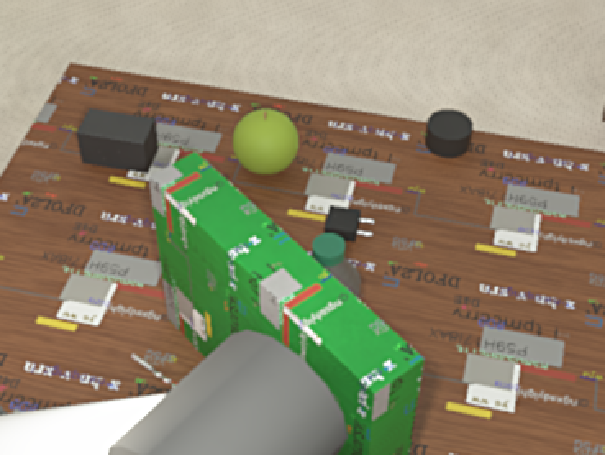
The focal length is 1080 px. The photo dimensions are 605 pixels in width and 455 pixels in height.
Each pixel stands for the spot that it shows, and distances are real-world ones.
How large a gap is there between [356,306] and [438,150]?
0.460 m

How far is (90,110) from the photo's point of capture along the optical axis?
127.1 cm

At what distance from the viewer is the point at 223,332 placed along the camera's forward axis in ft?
3.320

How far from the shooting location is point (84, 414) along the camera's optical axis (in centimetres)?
65.4

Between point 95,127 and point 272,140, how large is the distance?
209mm

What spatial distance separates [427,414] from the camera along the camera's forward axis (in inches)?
41.25

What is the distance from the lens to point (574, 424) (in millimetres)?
1042

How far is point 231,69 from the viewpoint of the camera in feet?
8.618

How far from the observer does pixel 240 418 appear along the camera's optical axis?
554mm

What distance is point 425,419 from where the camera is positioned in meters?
1.044

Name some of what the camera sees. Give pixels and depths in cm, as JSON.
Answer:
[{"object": "box", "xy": [118, 140], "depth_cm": 124.0}, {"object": "plug", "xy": [345, 222], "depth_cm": 119.3}, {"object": "cylinder", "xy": [448, 133], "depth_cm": 127.9}]

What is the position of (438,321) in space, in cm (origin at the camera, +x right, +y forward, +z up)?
(14.2, 112.6, -9.7)

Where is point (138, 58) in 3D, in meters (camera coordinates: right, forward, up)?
(-0.402, 2.654, 0.414)
